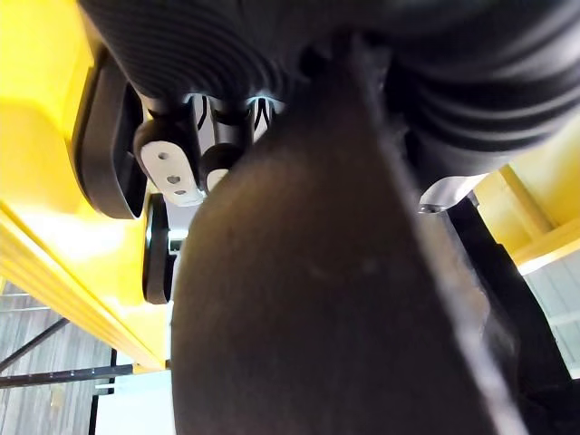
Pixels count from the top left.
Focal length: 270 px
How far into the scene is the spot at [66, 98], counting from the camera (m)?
0.105 metres
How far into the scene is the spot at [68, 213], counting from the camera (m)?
0.110 metres
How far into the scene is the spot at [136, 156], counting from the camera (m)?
0.090 metres
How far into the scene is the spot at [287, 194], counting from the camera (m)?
0.065 metres
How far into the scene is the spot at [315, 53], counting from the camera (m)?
0.061 metres
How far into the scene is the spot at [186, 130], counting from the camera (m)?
0.091 metres
